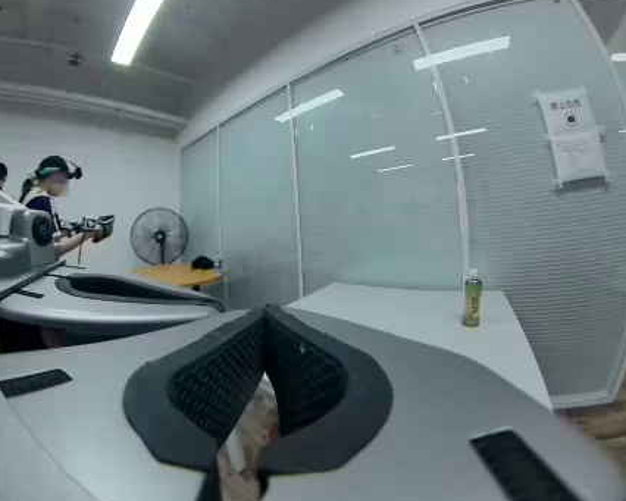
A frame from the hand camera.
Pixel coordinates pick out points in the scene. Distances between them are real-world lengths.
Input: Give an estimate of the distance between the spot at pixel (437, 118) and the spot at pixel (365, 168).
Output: That's roughly 0.524 m.
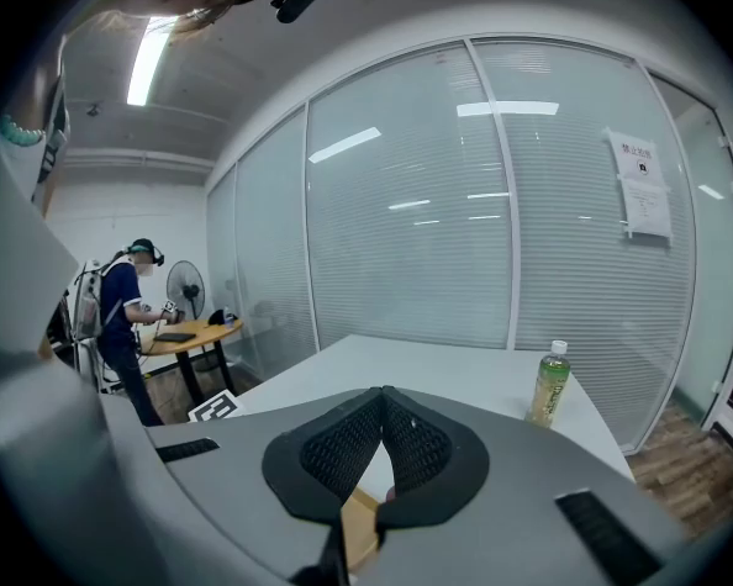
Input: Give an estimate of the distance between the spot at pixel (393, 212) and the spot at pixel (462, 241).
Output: That's roughly 0.336 m.
